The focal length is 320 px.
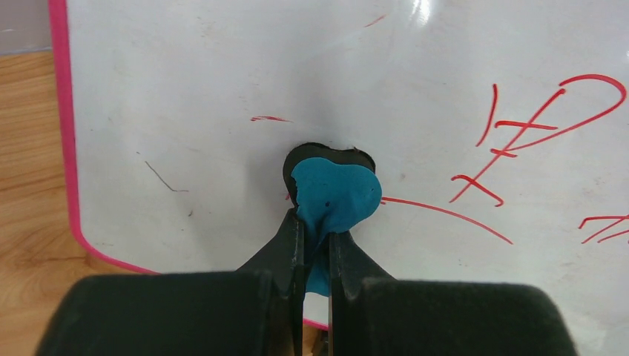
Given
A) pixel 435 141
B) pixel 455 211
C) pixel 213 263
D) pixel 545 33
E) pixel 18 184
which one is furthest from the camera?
pixel 18 184

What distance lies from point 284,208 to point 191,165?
0.044m

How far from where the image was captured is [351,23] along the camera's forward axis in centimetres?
9.6

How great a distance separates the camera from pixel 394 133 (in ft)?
0.398

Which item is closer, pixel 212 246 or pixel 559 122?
pixel 559 122

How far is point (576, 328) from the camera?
0.205 meters

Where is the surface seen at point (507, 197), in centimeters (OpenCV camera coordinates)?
(8.3, 0.7, 14.0)

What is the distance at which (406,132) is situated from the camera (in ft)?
0.396

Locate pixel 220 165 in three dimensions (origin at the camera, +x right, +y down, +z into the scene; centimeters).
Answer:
(-4.1, -0.6, 13.3)

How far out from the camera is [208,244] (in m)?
0.164

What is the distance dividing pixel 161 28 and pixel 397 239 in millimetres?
131

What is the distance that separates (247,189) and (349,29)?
3.07 inches

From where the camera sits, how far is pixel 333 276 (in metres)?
0.079

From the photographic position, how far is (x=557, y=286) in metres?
0.178

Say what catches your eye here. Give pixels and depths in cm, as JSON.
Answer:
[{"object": "blue-and-black eraser", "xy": [334, 194], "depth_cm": 11.7}, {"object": "writing", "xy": [534, 133], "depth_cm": 12.0}]

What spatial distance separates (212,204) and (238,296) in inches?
4.71

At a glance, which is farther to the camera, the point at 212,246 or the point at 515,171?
the point at 212,246

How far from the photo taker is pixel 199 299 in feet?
0.110
